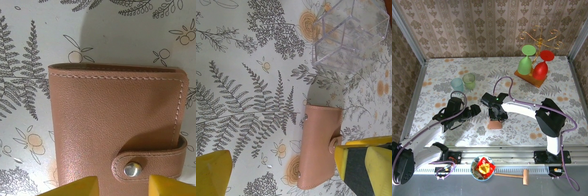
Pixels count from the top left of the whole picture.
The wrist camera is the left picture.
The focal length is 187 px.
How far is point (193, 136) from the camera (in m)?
0.123
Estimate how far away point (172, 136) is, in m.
0.102
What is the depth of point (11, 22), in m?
0.106
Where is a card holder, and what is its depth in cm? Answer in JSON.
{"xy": [115, 128], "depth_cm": 9.8}
